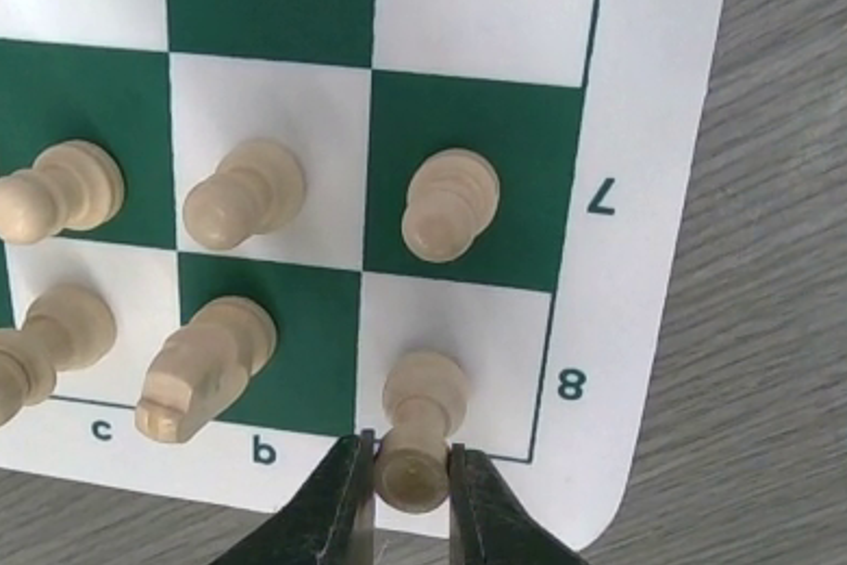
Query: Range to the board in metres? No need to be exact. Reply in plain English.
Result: 0.14 m from the camera.
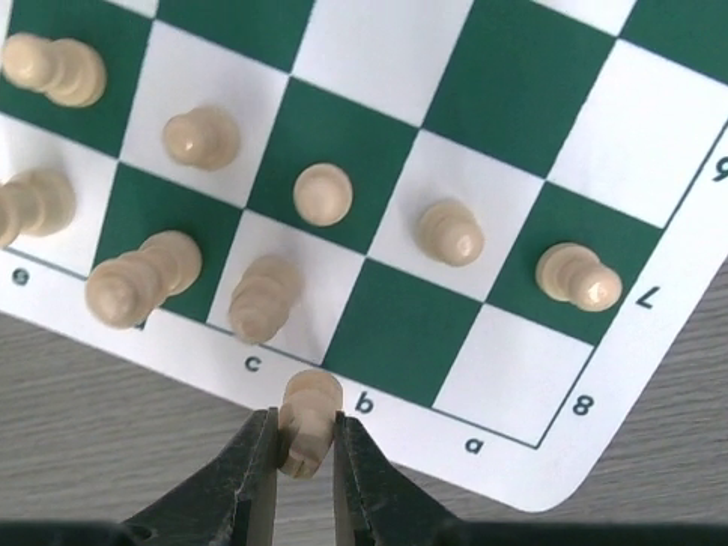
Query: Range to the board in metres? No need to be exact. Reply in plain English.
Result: 0.15 m from the camera.
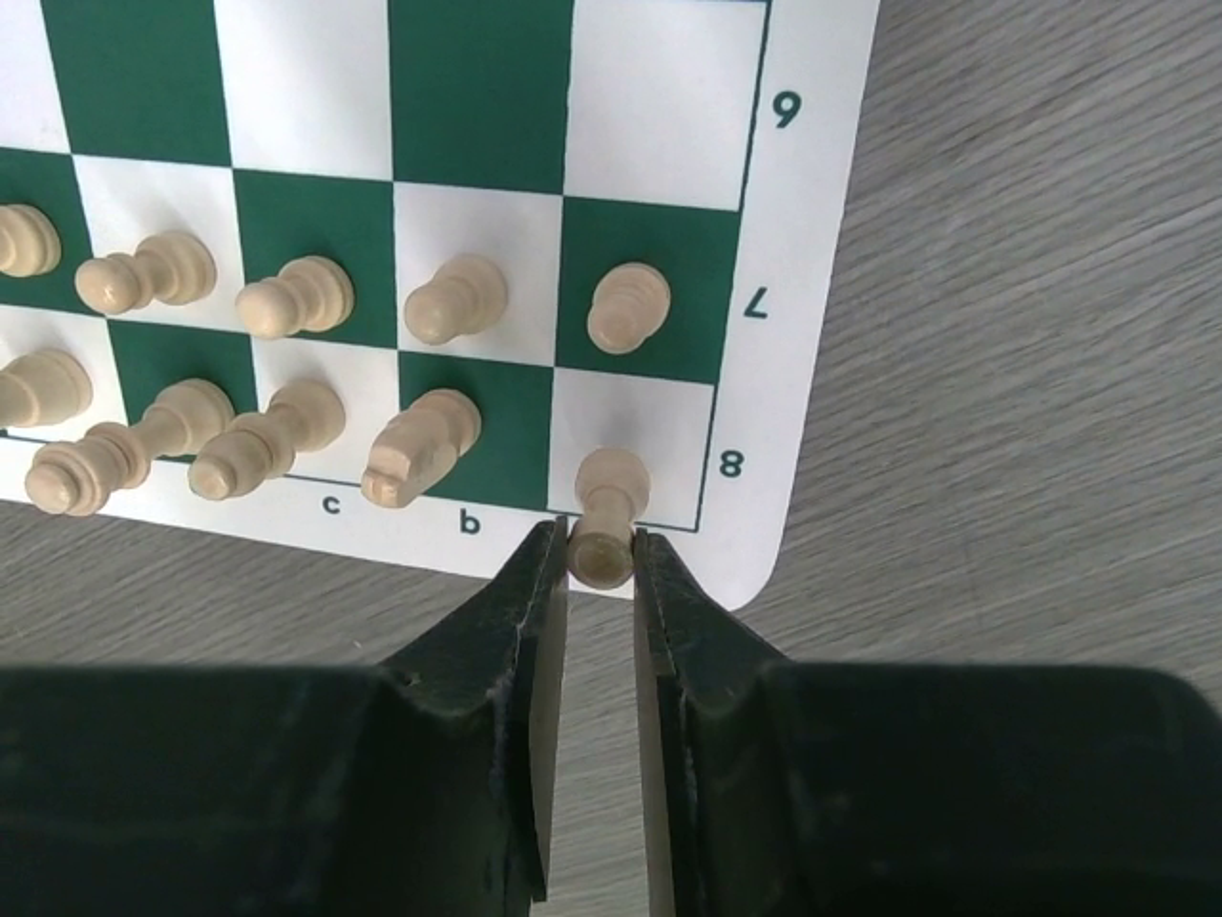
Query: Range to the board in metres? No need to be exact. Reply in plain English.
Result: 0.15 m from the camera.
